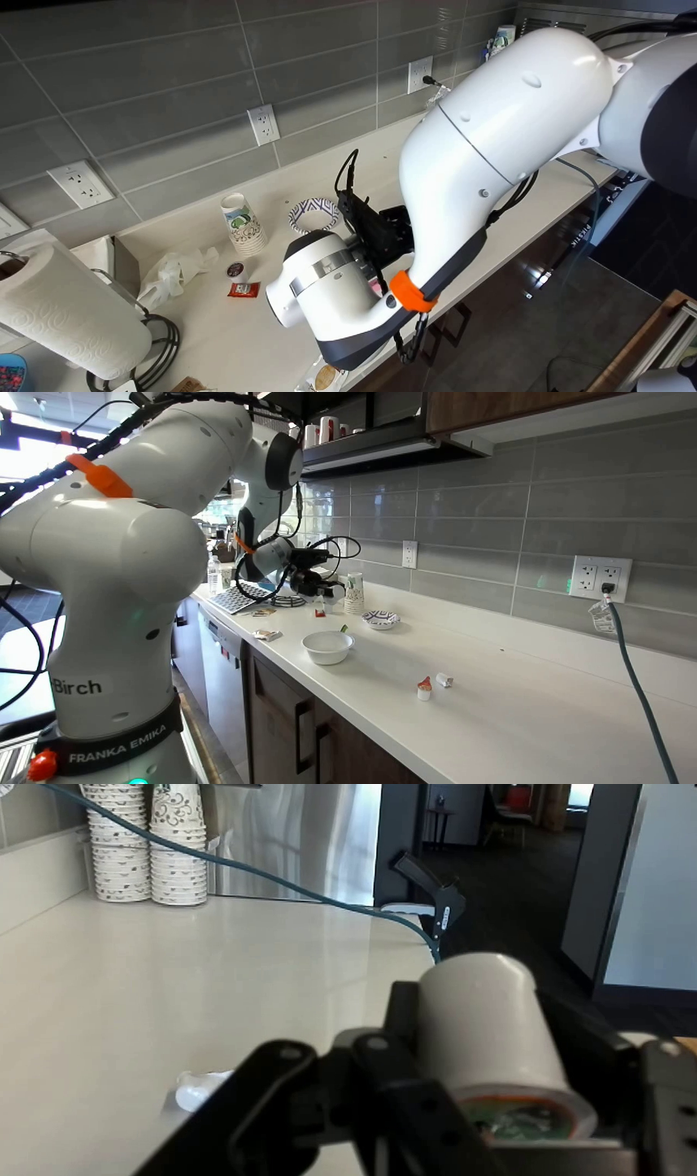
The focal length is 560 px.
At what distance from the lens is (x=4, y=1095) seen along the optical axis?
1.502 ft

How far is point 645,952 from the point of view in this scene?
254.1 centimetres

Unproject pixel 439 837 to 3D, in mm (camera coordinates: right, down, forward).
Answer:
(963, -1508, 5846)

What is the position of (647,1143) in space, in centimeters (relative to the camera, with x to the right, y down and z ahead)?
(4.7, 2.6, 8.8)

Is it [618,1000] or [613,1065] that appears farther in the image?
[618,1000]

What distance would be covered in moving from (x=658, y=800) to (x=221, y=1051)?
2394 mm

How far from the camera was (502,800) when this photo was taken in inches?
231.65

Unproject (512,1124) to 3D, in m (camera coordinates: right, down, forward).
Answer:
(0.039, 0.034, 0.133)

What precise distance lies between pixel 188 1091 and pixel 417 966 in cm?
41.1

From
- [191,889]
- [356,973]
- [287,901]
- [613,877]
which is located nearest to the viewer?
[356,973]

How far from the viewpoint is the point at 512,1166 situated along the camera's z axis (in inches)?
3.57

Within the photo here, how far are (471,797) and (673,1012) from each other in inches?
146.71

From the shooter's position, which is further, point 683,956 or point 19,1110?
point 683,956

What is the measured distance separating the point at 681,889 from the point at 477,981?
2.703 meters

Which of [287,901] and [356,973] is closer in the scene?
[356,973]

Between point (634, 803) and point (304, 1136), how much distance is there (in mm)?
2639

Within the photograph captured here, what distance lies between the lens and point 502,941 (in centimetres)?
331.9

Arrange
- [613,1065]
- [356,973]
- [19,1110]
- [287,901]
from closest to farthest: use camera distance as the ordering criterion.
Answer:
[613,1065] < [19,1110] < [356,973] < [287,901]

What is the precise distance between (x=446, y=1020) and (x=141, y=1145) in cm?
33.5

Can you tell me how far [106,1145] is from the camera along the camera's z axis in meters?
0.411

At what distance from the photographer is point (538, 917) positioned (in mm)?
3801

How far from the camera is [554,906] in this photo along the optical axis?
412.6cm

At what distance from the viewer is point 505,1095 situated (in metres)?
0.127
